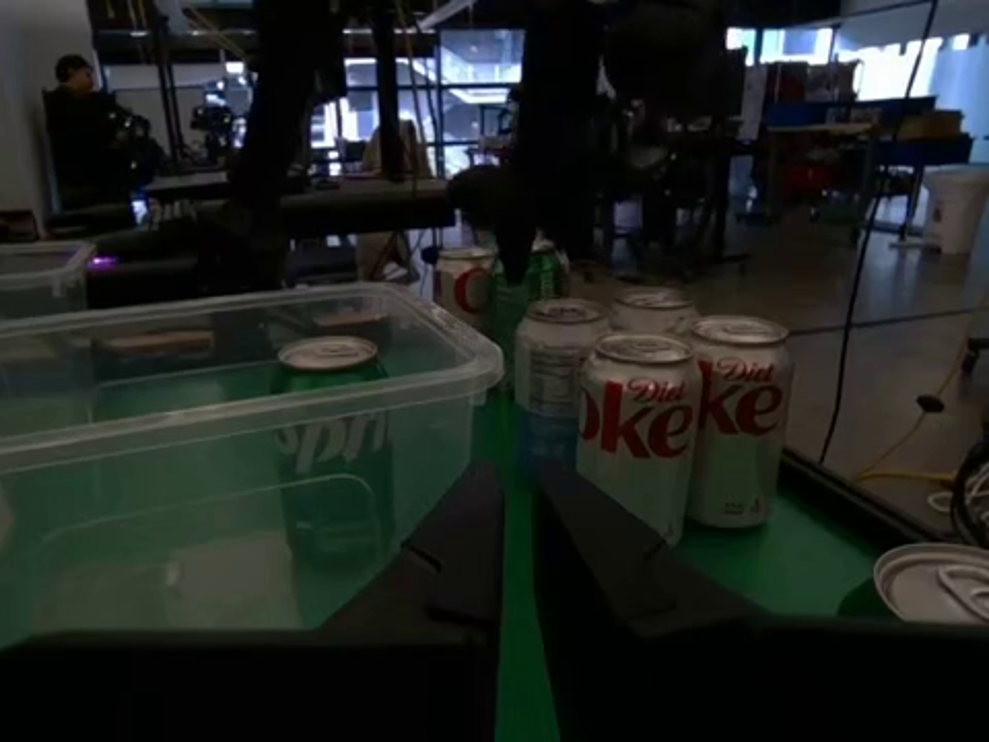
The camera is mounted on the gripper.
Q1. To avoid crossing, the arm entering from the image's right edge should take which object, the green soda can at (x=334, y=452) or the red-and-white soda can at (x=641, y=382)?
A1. the red-and-white soda can

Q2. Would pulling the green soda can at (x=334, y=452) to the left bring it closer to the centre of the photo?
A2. no

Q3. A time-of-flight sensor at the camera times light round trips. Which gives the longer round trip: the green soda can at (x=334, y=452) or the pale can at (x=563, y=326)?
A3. the pale can

